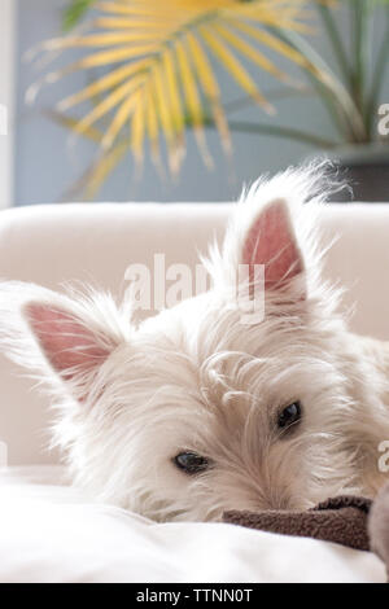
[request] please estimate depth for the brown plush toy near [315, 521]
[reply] 26.6 in
